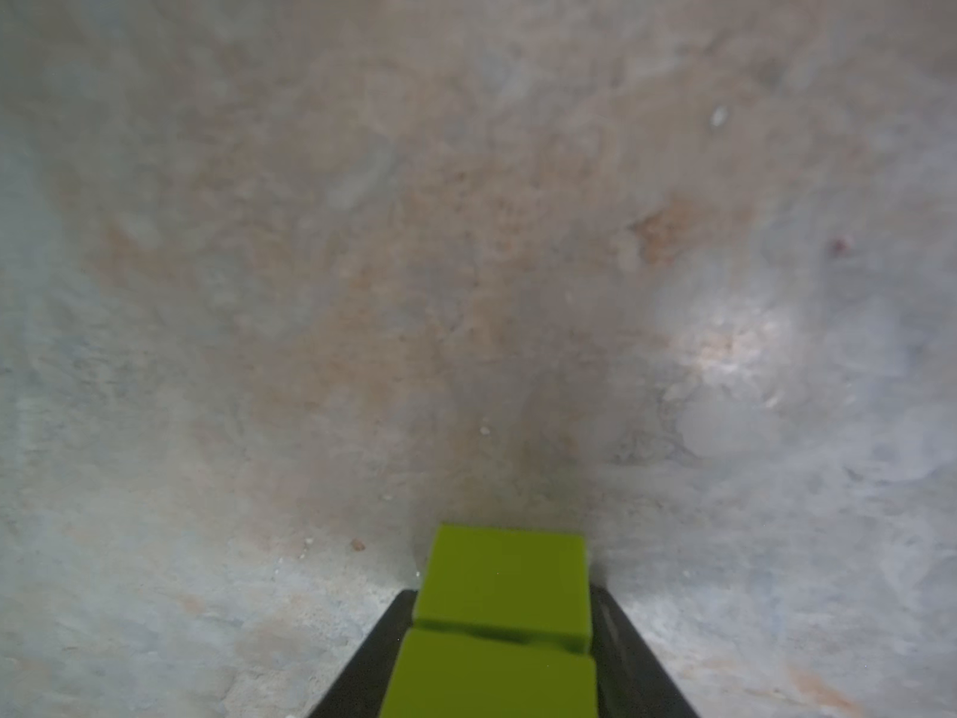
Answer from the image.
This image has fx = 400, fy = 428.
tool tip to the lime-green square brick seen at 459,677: 3.1 cm
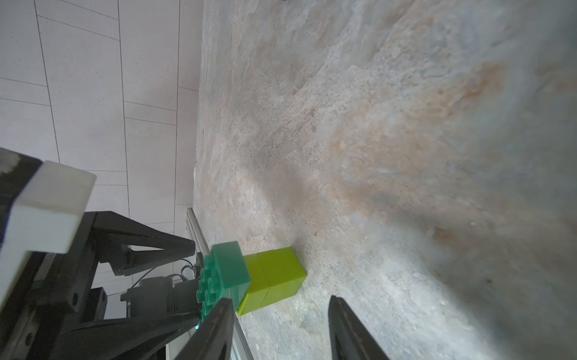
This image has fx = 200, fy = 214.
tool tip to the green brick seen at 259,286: 7.9 cm
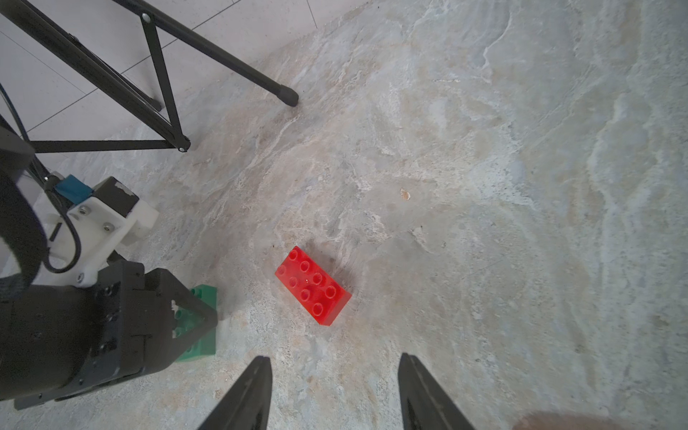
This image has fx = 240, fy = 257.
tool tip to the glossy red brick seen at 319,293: 10.4 cm
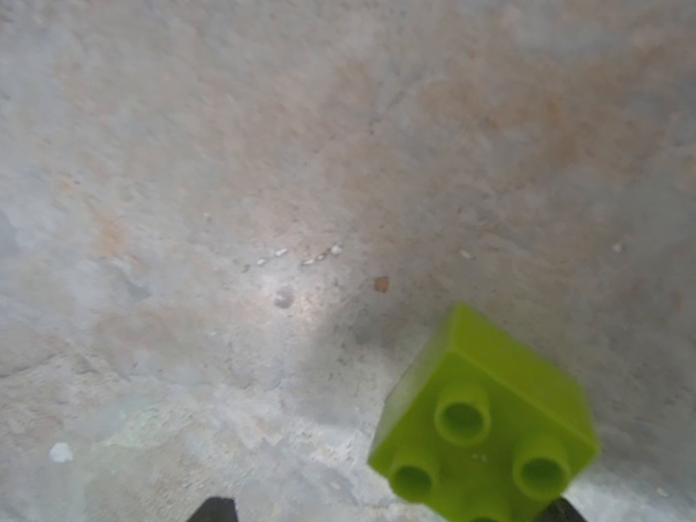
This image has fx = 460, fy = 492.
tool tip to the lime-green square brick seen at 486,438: 2.9 cm
